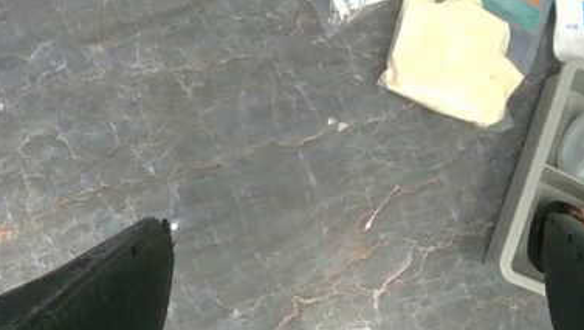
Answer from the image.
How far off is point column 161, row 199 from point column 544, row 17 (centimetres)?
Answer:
26 cm
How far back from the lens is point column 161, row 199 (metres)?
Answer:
0.37 m
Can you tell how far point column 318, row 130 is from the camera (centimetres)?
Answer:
39 cm
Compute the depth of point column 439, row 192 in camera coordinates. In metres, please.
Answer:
0.41 m
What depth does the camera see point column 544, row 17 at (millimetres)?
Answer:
414 mm
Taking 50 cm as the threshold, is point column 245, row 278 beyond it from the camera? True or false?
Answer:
false
